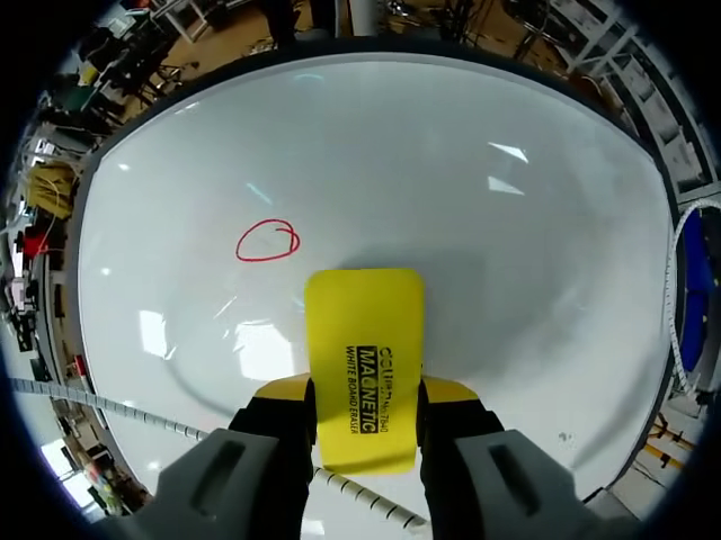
Operator: Please determine whether pixel (195, 363) is closer to the camera than the yellow eraser at pixel (363, 326). Yes or no?
Robot: no
Operator: What is the distance between the camera and pixel (325, 398)? No need to be exact. Tell me briefly.
Robot: Looking through the camera, pixel (325, 398) is about 9 cm away.
Operator: Range to pixel (246, 329)? No need to be exact. Tell me briefly.
Robot: From where the picture was taken, pixel (246, 329) is about 13 cm away.
Operator: In this image, is pixel (514, 129) over 6 cm away from the camera? Yes or no?
Robot: yes
Operator: The yellow eraser at pixel (363, 326) to pixel (325, 398), how far? No need to be exact. Tell me briefly.
Robot: The estimated distance from pixel (325, 398) to the yellow eraser at pixel (363, 326) is 3 cm.
Operator: I want to know how far pixel (477, 248) is from the camera. No need to be exact. Tell me briefly.
Robot: Pixel (477, 248) lies at roughly 12 cm from the camera.
Operator: How far is pixel (401, 138) from where the picture was taken? No need to be exact. Tell me briefly.
Robot: Relative to the camera, pixel (401, 138) sits at a depth of 12 cm.
